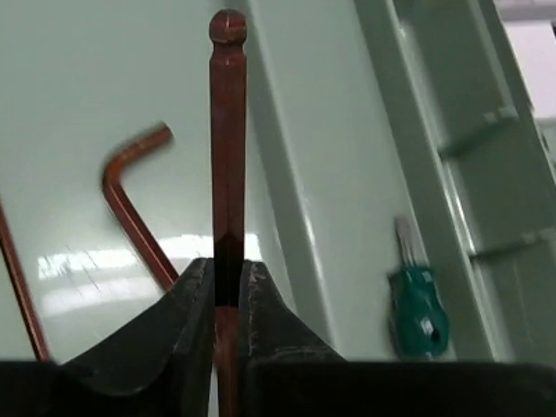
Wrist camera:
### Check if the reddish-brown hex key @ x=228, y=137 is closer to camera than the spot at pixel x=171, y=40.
yes

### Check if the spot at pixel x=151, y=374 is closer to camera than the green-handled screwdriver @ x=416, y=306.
yes

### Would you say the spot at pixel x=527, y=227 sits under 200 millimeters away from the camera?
no

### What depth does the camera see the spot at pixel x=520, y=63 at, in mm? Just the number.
608

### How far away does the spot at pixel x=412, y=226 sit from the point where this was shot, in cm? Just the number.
37.7

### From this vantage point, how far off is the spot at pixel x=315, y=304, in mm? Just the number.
252

